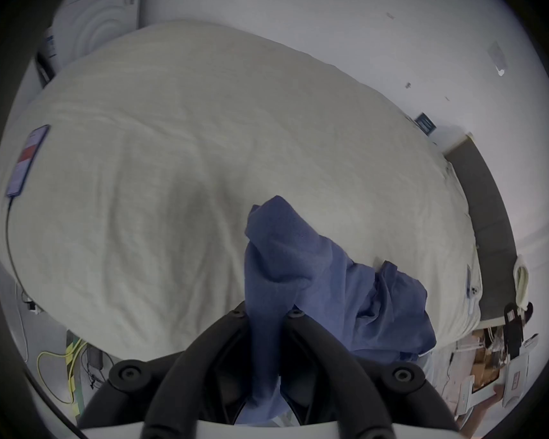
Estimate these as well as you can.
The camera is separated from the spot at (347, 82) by 619 millimeters.
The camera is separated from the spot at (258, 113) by 305 millimeters.
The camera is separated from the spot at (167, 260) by 178 millimeters.
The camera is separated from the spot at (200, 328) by 167 millimeters.
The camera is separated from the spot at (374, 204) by 336 millimeters.
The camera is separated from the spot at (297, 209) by 261 millimeters.
